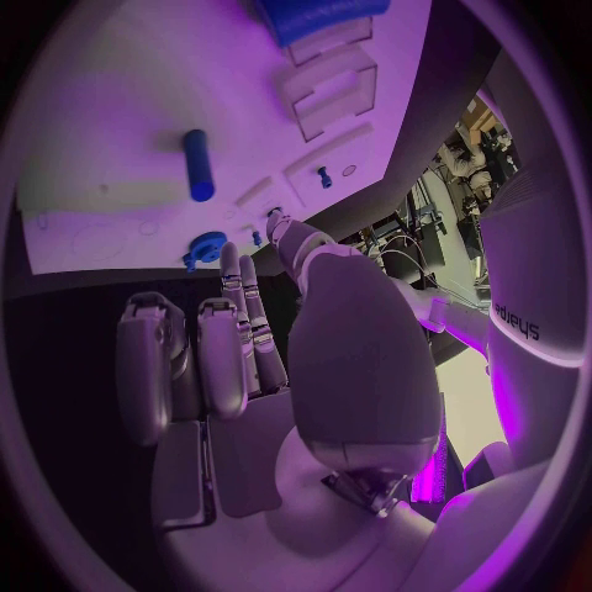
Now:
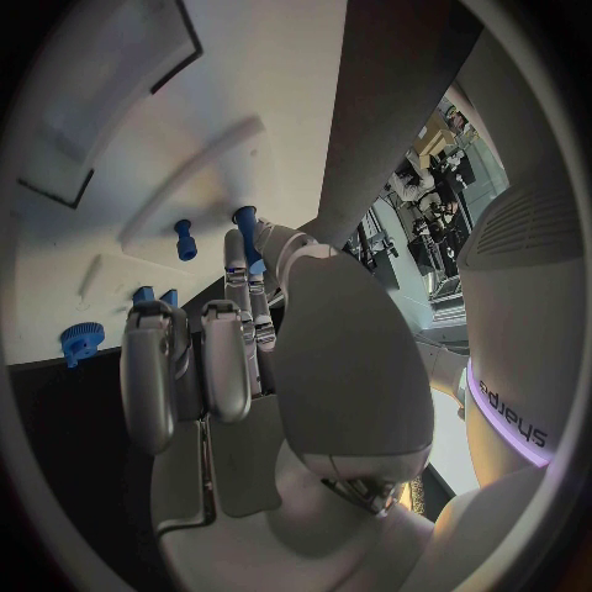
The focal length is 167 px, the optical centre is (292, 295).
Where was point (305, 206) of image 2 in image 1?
[377, 170]
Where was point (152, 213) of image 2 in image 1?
[313, 159]
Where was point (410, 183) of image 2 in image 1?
[460, 157]
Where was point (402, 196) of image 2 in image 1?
[453, 170]
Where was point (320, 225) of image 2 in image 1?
[381, 186]
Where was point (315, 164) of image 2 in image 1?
[389, 146]
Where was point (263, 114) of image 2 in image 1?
[373, 122]
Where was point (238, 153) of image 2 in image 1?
[361, 139]
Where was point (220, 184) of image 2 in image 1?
[348, 152]
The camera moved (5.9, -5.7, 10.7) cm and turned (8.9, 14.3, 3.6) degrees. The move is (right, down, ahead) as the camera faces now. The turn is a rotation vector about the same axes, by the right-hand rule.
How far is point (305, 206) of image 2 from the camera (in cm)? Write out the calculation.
Match in image 1: (377, 170)
Lens distortion: too large to triangulate
Depth ~ 19.2 cm
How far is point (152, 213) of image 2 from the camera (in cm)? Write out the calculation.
Match in image 1: (313, 159)
Lens distortion: too large to triangulate
Depth ~ 7.6 cm
